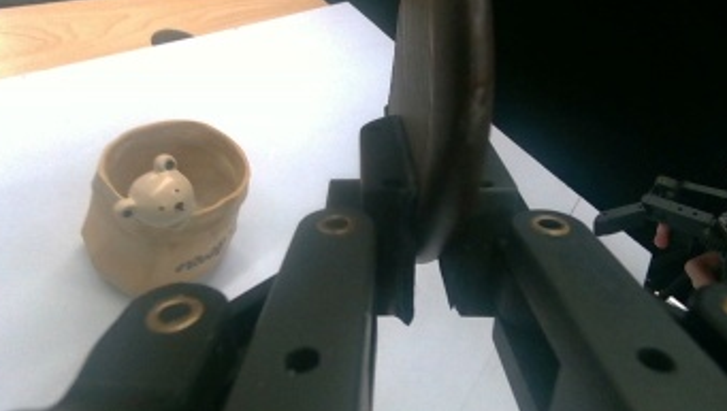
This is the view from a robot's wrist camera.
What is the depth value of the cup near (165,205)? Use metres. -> 0.215 metres
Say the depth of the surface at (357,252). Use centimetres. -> 7.4 centimetres
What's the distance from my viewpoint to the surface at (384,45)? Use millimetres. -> 581 millimetres
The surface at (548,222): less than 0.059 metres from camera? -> No
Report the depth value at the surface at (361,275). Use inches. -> 2.7 inches
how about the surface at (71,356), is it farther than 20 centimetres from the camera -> Yes
